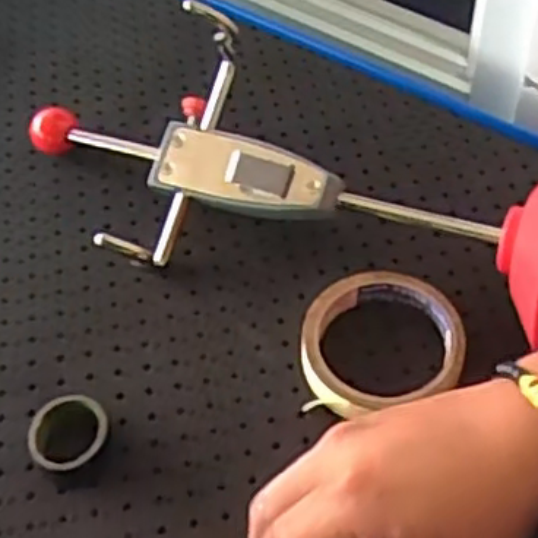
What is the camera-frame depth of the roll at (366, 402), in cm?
51.6
